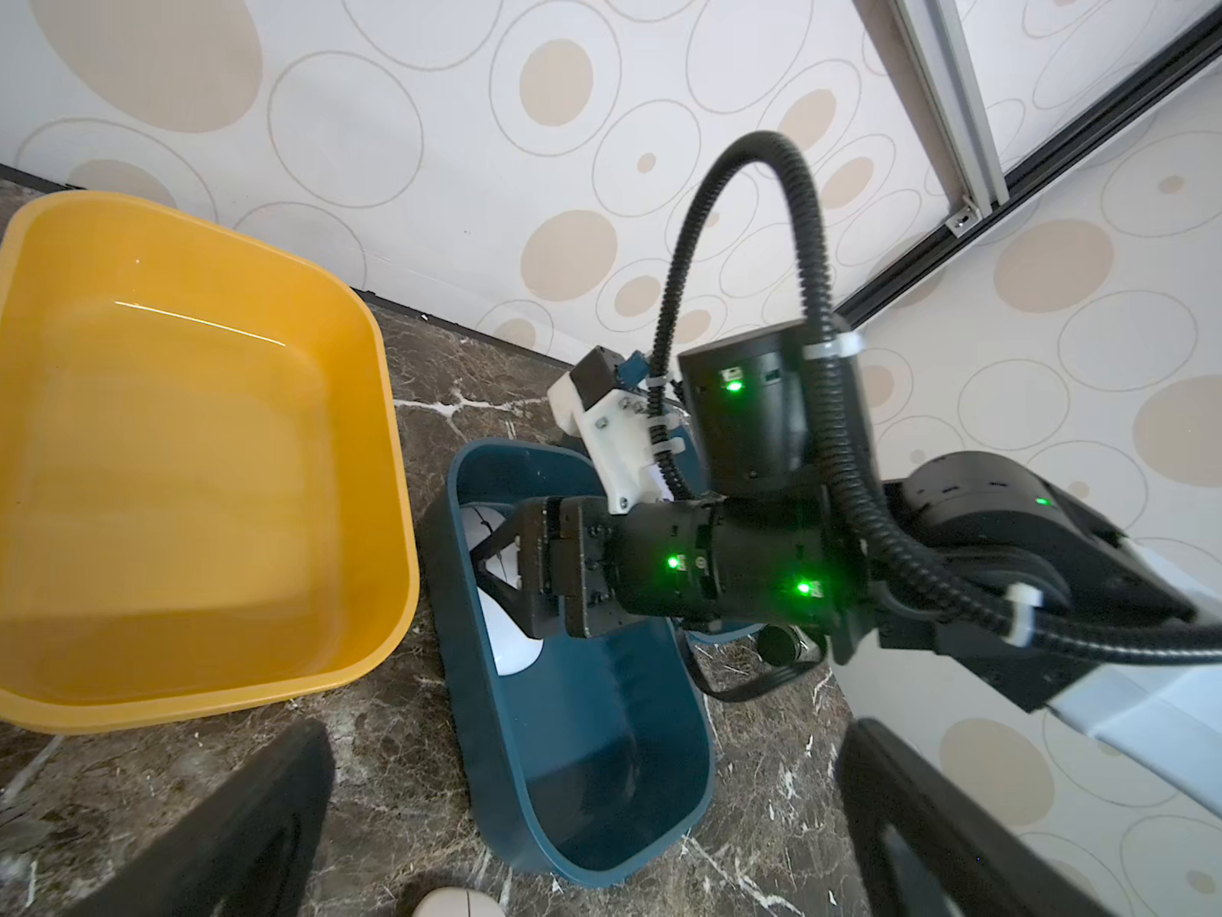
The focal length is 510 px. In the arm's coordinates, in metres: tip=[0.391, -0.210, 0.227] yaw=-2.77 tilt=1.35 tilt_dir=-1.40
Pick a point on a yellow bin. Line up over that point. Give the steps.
Yellow bin: at (162, 558)
Going straight down, the gripper lands at: (238, 899)
Error right in the picture ≈ -0.087 m
Error up in the picture ≈ 0.112 m
Picture right, in the arm's axes = (cos(yaw), sin(yaw)) = (cos(-2.77), sin(-2.77)) = (-0.932, -0.363)
Picture up, in the arm's axes = (-sin(yaw), cos(yaw)) = (0.363, -0.932)
Move = error right × picture right + error up × picture up = -0.087 × (-0.932, -0.363) + 0.112 × (0.363, -0.932) = (0.122, -0.073) m
Goal = tip + move = (0.391, -0.210) + (0.122, -0.073) = (0.513, -0.283) m
Length of the move = √(0.122² + (-0.073)²) = 0.142 m
Lined up to begin with (within 0.02 m)? 0.142 ≥ 0.02, so no
